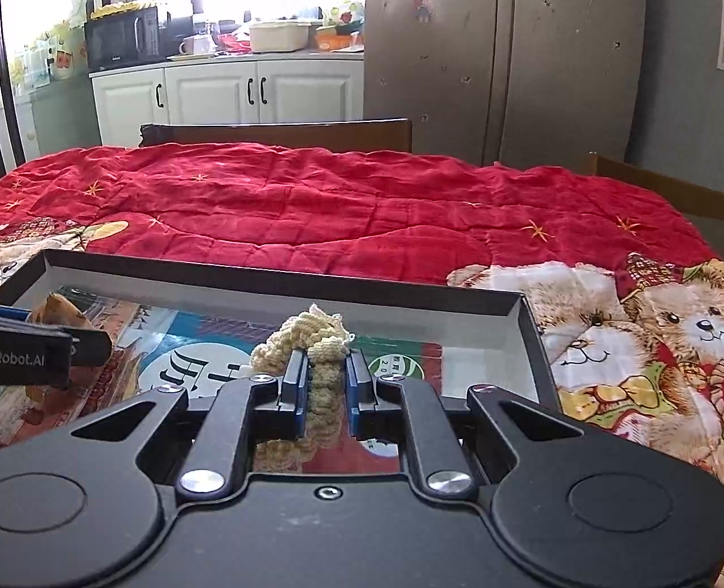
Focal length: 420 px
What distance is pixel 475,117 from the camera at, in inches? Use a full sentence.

The camera sees pixel 475,117 at a depth of 46.4 inches.

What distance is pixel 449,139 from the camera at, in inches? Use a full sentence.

The camera sees pixel 449,139 at a depth of 48.4 inches.

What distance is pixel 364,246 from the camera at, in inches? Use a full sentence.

The camera sees pixel 364,246 at a depth of 12.6 inches.

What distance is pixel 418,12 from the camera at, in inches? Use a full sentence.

The camera sees pixel 418,12 at a depth of 39.8 inches.

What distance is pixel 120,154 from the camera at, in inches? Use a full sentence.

The camera sees pixel 120,154 at a depth of 18.9 inches.

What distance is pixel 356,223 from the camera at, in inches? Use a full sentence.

The camera sees pixel 356,223 at a depth of 13.8 inches.

